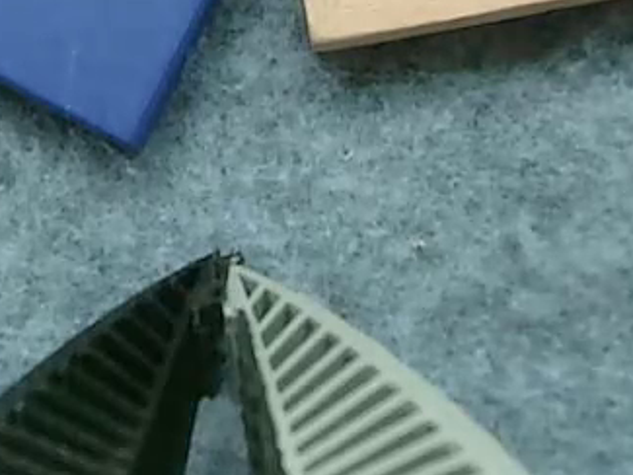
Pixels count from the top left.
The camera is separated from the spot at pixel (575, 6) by 13cm.
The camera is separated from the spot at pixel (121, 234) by 13cm.
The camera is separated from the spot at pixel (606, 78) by 13cm.
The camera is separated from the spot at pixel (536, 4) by 12cm.
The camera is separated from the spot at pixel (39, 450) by 9cm.
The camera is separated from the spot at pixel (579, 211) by 13cm.
